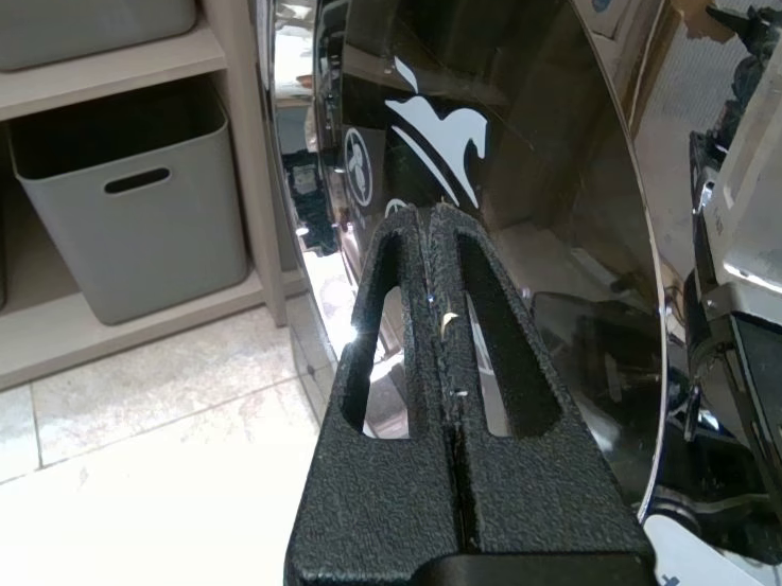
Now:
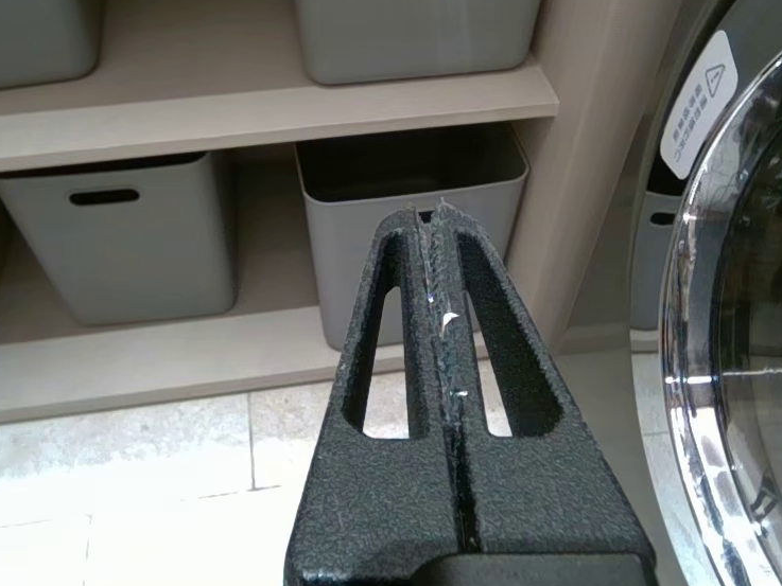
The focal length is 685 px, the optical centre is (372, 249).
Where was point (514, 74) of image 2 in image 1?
[187, 37]
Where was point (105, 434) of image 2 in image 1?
out of view
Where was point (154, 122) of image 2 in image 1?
out of view
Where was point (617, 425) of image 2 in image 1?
[307, 319]
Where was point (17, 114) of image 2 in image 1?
out of view
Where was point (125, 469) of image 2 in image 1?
out of view
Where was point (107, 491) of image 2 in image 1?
out of view
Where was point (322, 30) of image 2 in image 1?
out of view
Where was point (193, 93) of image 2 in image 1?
out of view
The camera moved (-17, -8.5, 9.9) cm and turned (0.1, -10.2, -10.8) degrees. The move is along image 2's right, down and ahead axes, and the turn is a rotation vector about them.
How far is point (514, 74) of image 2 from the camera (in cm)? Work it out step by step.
Match in image 1: (187, 37)
Lens distortion: small
With the camera's turn undone = (187, 37) rotated by (-0.1, 10.2, 10.8) degrees = (354, 25)
Disparity in x = 354 − 514 = -160 px
Pixels from centre = 354 − 372 = -18 px
Depth = (focal length × move right − pixels from centre × move ahead) / disparity = (685 × (-17) − (-18) × 9.9) / (-160) = (-11645 − (-178.2)) / (-160) = -11466.8 / (-160) = 71.7 cm
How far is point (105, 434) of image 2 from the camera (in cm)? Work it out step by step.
Match in image 1: out of view, so can't triangulate
Depth ≈ 90.2 cm
